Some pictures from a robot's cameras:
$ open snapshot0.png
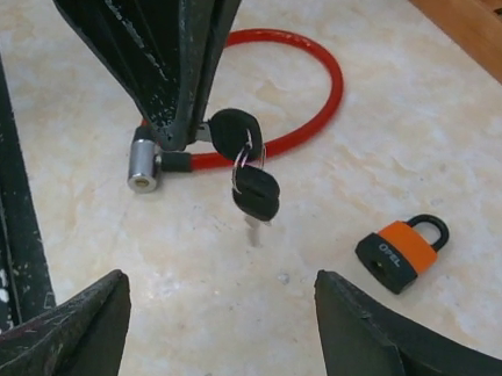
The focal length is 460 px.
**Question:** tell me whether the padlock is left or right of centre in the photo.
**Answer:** right

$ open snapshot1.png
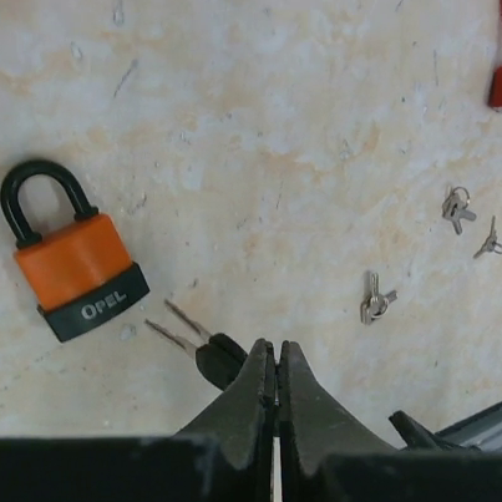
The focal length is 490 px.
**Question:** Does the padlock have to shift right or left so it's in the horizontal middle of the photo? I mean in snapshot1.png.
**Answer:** right

